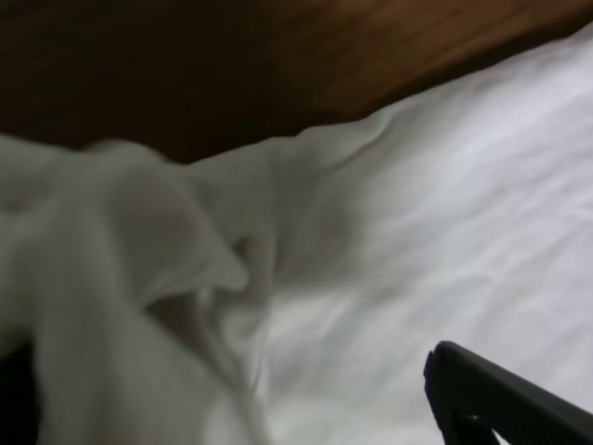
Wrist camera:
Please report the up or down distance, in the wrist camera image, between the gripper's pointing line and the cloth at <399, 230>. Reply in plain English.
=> Approximately 1.5 cm up.
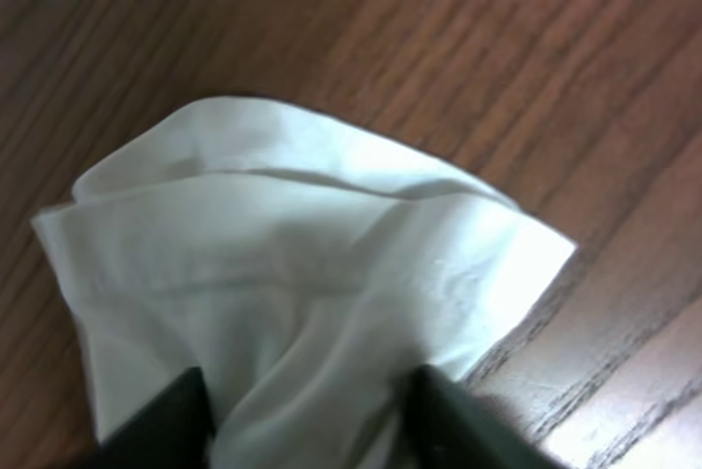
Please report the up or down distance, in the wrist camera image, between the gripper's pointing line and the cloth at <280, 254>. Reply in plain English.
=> Approximately 2.9 cm up.
